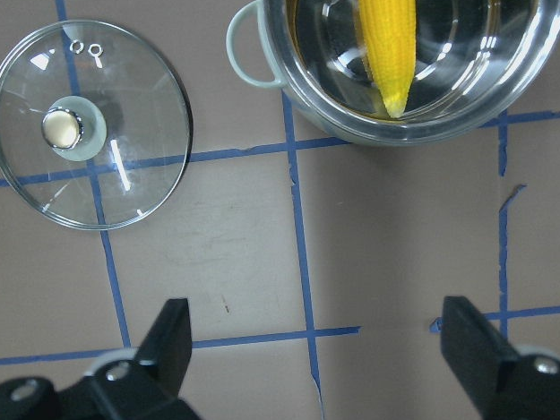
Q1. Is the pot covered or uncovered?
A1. The pot is uncovered.

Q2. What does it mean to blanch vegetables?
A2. Boil briefly, then cool in ice water

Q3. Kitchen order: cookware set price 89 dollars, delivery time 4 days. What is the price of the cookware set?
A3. The cookware set costs 89 dollars.

Q4. Depth estimate for the corn at pixel <389, 47>, please.
A4. 37.2 centimeters

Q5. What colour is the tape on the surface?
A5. Blue

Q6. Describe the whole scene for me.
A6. A metal pot with a yellow corn-like item inside sits at the top of a light surface, and a round glass lid lies at the left. Strips of tape form a grid on the surface. Two dark gripper fingers show at the bottom corners.

